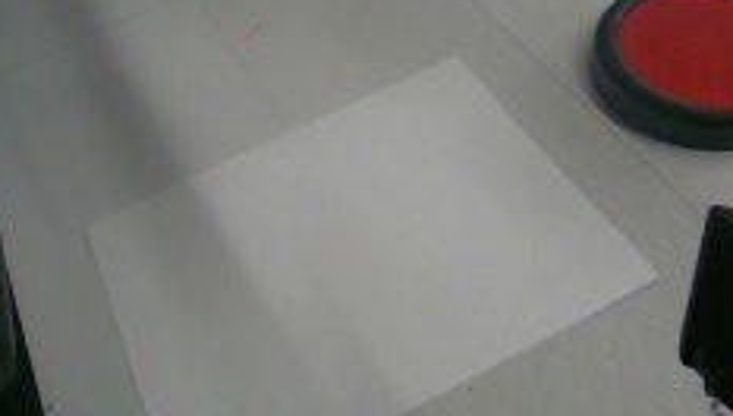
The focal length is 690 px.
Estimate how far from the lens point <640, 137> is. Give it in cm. Depth: 23.4 cm.
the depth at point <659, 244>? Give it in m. Close to 0.213 m.
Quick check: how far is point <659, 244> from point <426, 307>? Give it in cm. My estimate is 7.1 cm.
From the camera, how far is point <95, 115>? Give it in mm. About 253 mm from the camera.
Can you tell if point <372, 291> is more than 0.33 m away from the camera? no
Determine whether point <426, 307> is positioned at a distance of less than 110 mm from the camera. no
